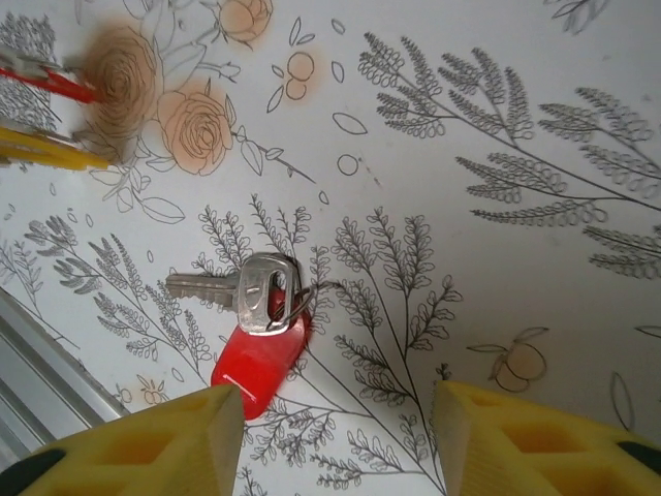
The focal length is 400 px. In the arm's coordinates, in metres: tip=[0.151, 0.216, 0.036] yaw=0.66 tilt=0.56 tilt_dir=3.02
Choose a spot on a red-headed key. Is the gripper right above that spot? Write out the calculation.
Red-headed key: at (256, 357)
Where the gripper would land: (373, 366)
Gap right in the picture ≈ -0.036 m
Gap up in the picture ≈ 0.000 m
Picture right, in the arm's axes = (cos(yaw), sin(yaw)) = (cos(0.66), sin(0.66)) = (0.790, 0.613)
Picture up, in the arm's axes = (-sin(yaw), cos(yaw)) = (-0.613, 0.790)
Move = gap right × picture right + gap up × picture up = -0.036 × (0.790, 0.613) + 0.000 × (-0.613, 0.790) = (-0.028, -0.022) m
Target = tip + move = (0.151, 0.216) + (-0.028, -0.022) = (0.123, 0.194) m
Distance to move = √((-0.028)² + (-0.022)²) = 0.036 m
Lined up (within 0.02 m)? 0.036 ≥ 0.02, so no
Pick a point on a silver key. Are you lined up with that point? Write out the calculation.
Silver key: at (251, 292)
Where the gripper would land: (373, 366)
Gap right in the picture ≈ -0.038 m
Gap up in the picture ≈ 0.021 m
Picture right, in the arm's axes = (cos(yaw), sin(yaw)) = (cos(0.66), sin(0.66)) = (0.790, 0.613)
Picture up, in the arm's axes = (-sin(yaw), cos(yaw)) = (-0.613, 0.790)
Move = gap right × picture right + gap up × picture up = -0.038 × (0.790, 0.613) + 0.021 × (-0.613, 0.790) = (-0.043, -0.007) m
Target = tip + move = (0.151, 0.216) + (-0.043, -0.007) = (0.108, 0.209) m
Distance to move = √((-0.043)² + (-0.007)²) = 0.044 m
Lined up (within 0.02 m)? 0.044 ≥ 0.02, so no
